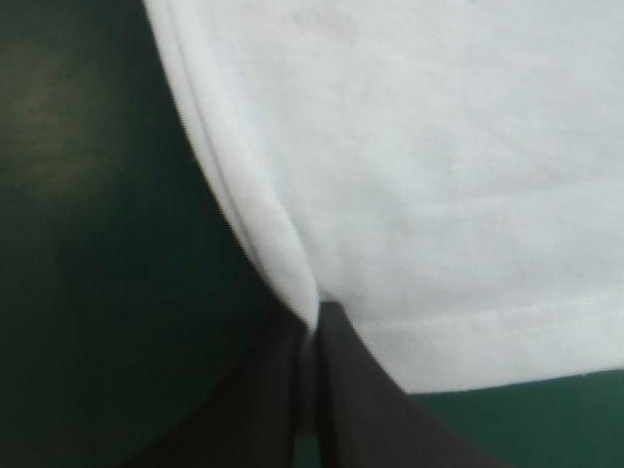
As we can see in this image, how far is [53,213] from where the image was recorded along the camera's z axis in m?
0.102

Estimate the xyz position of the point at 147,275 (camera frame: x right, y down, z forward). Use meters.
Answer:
(-0.037, 0.009, 0.110)

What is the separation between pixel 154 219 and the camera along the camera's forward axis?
104 mm

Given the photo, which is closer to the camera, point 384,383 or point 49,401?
point 384,383

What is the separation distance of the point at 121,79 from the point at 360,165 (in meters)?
0.050

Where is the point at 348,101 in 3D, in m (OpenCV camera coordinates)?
(0.008, -0.027, 0.100)

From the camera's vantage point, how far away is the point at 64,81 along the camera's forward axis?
0.298 ft

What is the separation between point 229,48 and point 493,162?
61 mm

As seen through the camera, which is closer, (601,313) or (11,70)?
(11,70)

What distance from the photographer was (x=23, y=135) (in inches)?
3.71

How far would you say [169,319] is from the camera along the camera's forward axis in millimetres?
115

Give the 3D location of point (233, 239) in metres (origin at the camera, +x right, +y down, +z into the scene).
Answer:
(-0.017, 0.001, 0.108)

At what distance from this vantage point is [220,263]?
0.362ft

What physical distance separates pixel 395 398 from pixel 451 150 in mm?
55

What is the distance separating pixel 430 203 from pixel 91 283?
7.7 cm

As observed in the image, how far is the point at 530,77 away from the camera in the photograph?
0.103 meters

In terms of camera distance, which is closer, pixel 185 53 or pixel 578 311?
pixel 185 53

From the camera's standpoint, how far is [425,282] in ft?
0.384

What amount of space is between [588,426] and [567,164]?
3.16 inches

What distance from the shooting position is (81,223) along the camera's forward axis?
10.4 centimetres

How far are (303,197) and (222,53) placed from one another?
0.034 m
